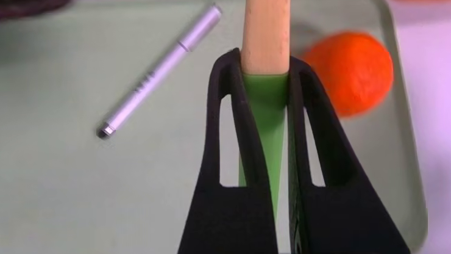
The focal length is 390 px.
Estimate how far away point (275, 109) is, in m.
0.115
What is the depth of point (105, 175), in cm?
28.9
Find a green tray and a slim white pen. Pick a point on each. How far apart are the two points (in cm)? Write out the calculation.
Green tray: at (74, 200), depth ≈ 27.9 cm
Slim white pen: at (204, 23), depth ≈ 32.4 cm
Difference in the image plane ≈ 16.0 cm
Depth difference = 32.4 - 27.9 = 4.5 cm
Total distance = √(difference in the image plane² + depth difference²) = √(16.0² + 4.5²) = 16.6 cm
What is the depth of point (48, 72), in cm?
28.1
